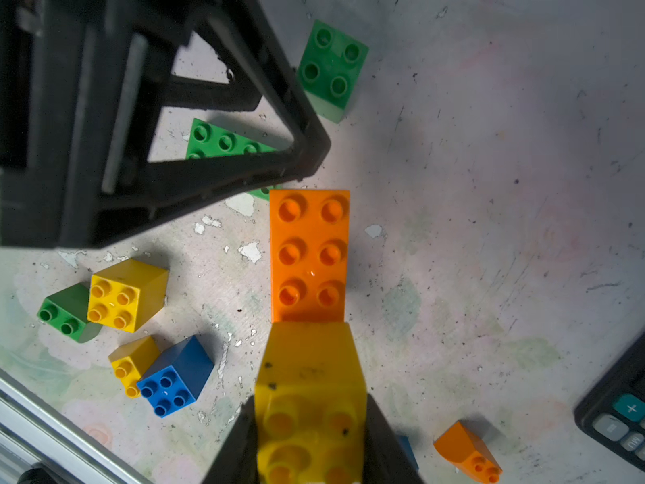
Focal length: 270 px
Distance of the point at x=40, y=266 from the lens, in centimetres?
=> approximately 19.8cm
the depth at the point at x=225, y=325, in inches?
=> approximately 8.6in
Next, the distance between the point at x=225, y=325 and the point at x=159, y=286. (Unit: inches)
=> approximately 2.3in
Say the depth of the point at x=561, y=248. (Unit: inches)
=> approximately 8.8in
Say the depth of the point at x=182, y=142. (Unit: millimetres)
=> approximately 188mm
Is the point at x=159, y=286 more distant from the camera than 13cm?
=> yes
